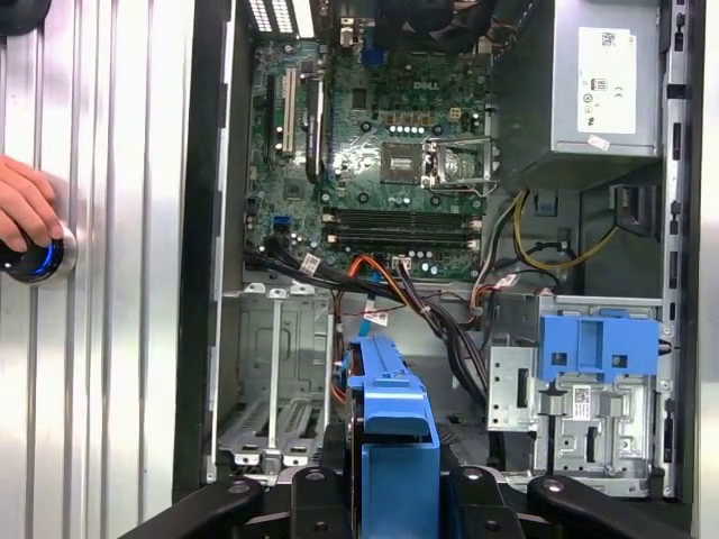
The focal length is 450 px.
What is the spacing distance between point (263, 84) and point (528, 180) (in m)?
0.282

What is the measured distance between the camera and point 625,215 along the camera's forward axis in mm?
325

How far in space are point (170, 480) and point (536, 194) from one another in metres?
0.497

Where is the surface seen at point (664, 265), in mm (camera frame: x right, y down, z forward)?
(217, -6, 312)

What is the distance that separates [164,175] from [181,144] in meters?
0.039

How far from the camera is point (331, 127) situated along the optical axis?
45.3 cm

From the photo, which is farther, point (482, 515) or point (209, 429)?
point (209, 429)

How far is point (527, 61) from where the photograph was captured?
0.373m

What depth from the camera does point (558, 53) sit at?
1.060ft

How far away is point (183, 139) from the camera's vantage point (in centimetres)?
48.0

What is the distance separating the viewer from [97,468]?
472mm

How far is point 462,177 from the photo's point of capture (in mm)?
459

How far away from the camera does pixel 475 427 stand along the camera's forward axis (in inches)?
17.69

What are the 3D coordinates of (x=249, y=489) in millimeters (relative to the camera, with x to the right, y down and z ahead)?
(-26, 52, 107)

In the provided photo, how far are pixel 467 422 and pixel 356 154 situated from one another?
0.988ft

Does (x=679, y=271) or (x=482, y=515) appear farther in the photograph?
(x=679, y=271)

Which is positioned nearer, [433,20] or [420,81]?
[433,20]
